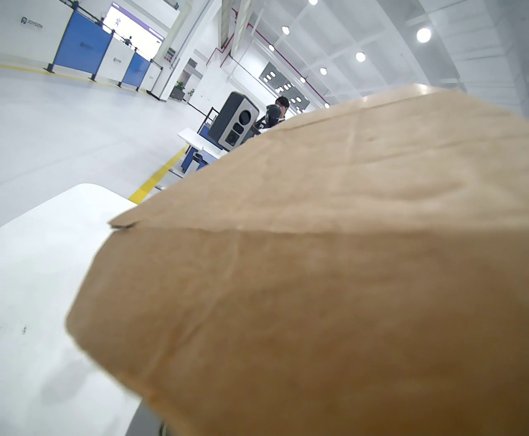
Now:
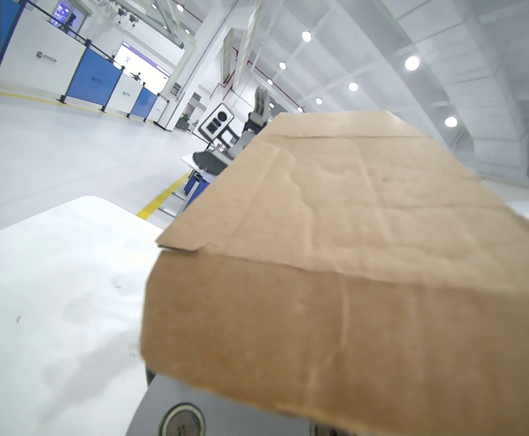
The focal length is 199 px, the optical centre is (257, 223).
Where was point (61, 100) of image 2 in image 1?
[48, 70]
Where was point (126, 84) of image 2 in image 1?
[116, 49]
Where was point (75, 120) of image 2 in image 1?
[64, 90]
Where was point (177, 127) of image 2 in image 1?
[171, 96]
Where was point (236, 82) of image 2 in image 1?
[235, 47]
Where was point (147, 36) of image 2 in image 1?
out of view
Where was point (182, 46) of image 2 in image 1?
[176, 7]
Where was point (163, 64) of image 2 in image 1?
[155, 26]
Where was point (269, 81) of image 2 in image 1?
[271, 47]
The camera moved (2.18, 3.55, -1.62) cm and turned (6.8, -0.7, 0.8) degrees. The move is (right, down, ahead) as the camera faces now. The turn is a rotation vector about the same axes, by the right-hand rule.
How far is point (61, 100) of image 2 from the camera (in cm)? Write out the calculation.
Same point in image 1: (48, 70)
Lens distortion: too large to triangulate
Depth ≈ 328.7 cm
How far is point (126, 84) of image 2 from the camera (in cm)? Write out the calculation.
Same point in image 1: (116, 49)
Lens distortion: too large to triangulate
Depth ≈ 444.4 cm
